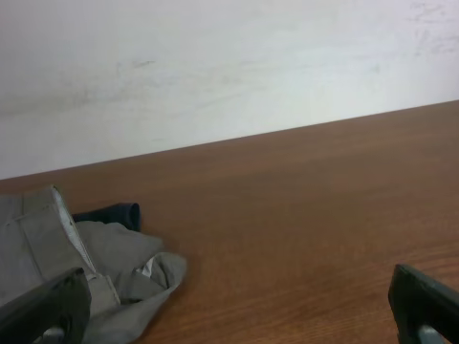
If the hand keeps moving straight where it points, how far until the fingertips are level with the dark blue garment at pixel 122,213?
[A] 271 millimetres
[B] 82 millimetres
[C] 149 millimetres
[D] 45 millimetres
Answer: [A]
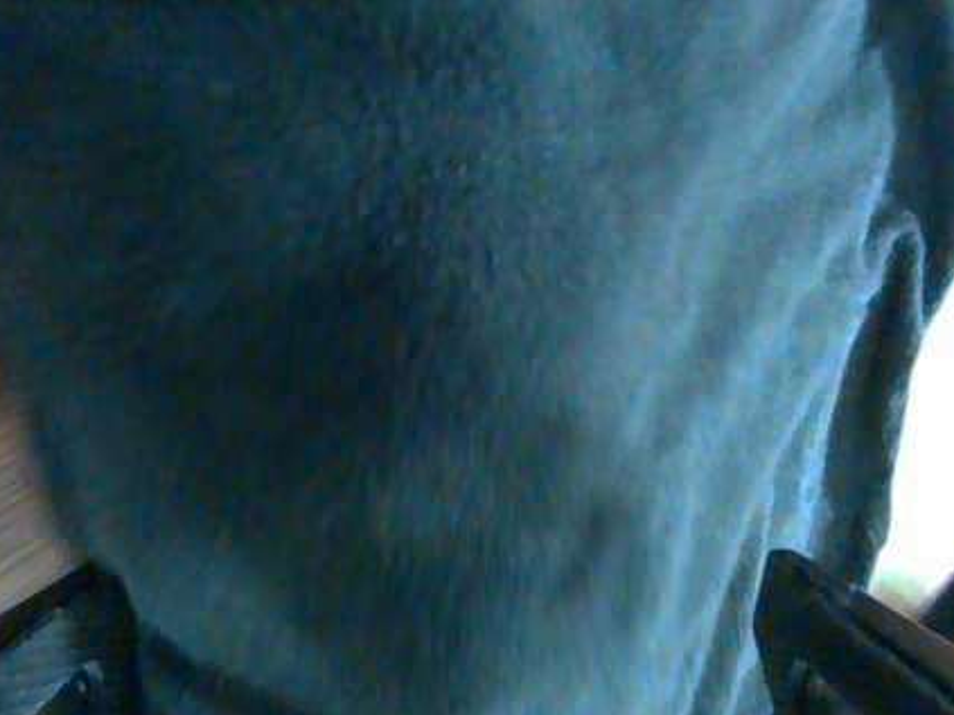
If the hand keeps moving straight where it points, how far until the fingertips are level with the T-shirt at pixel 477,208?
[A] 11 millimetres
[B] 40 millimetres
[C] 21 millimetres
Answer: [B]
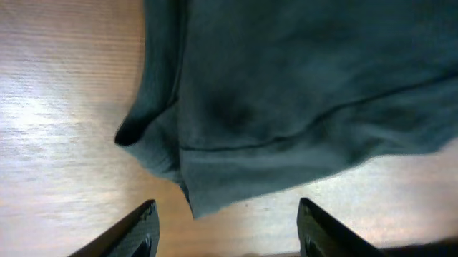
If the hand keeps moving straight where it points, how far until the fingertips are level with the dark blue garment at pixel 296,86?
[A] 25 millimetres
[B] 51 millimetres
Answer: [B]
